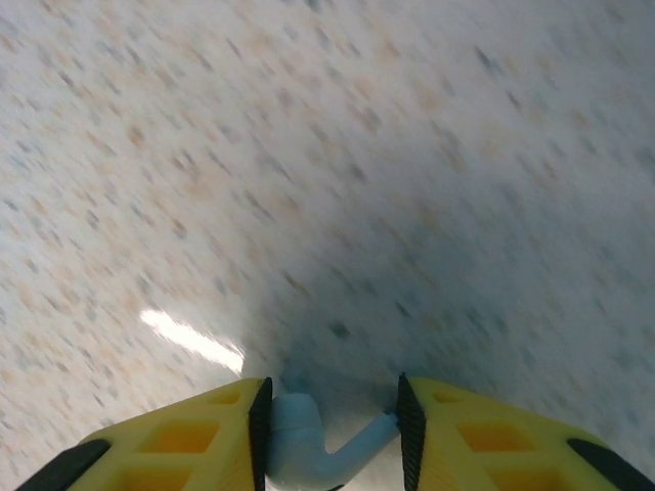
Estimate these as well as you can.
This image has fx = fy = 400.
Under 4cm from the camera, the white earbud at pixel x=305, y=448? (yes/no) No
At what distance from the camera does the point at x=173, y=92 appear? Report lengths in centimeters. Approximately 9.4cm
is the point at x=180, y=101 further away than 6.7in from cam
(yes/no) No
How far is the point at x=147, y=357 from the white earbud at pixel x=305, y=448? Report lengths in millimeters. Approximately 49mm
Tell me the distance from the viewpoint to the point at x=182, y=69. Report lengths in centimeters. Approximately 9.3cm
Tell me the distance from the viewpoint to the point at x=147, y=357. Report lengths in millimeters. Approximately 104mm
